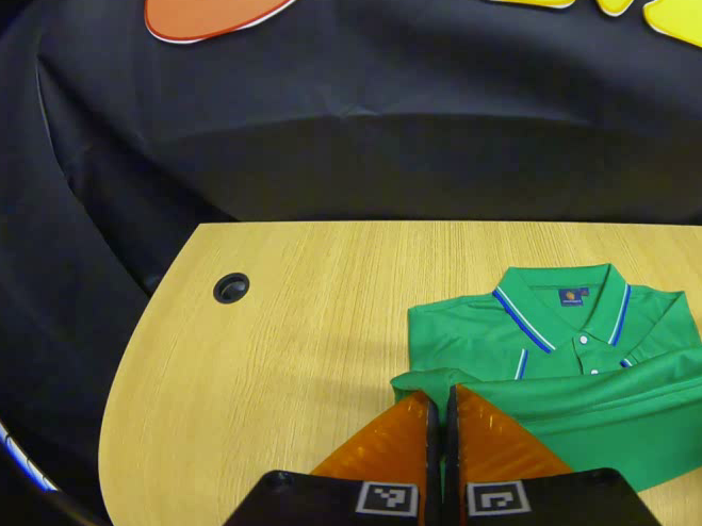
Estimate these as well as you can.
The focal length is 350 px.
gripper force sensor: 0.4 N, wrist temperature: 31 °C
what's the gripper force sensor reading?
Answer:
0.4 N
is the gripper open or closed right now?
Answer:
it looks closed, or very nearly, with the fingertips together and fabric pinched at the tips.
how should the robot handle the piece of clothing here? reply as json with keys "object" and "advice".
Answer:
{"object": "green polo shirt", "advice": "keep a gentle but firm pinch on the fabric and move slowly so it doesn't slip or bunch up"}
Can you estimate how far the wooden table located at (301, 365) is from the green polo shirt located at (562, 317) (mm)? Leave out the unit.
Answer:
290
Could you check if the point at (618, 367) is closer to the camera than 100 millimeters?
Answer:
Nope
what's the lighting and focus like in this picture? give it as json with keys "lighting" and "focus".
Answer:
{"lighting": "bright enough to see the table and clothing clearly, with darker areas around the black material", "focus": "mostly sharp, a little soft in places"}
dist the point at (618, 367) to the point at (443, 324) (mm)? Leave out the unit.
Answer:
197
